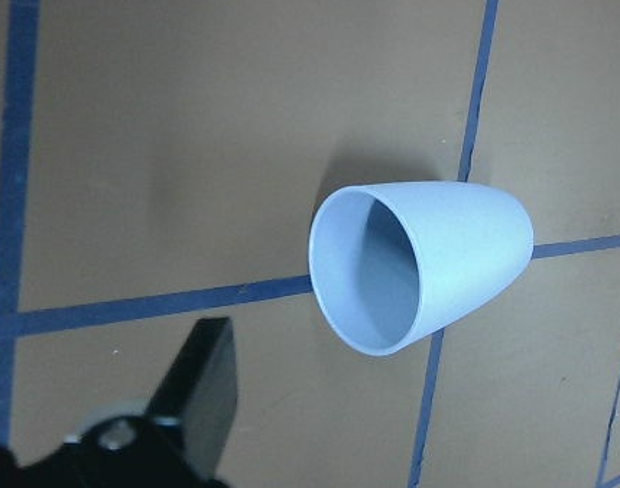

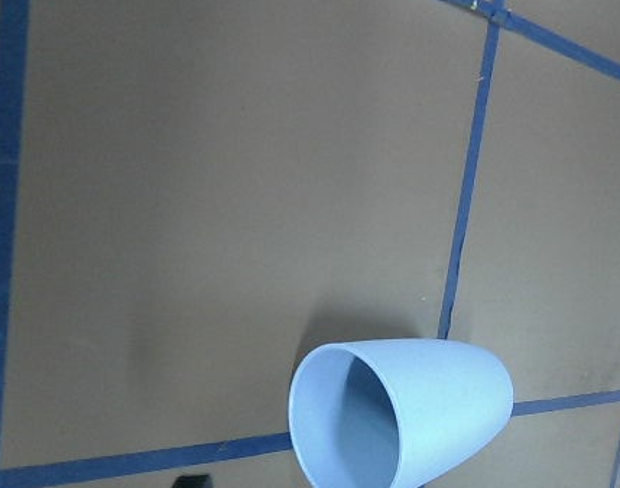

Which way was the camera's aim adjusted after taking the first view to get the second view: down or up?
up
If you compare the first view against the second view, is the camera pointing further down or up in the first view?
down
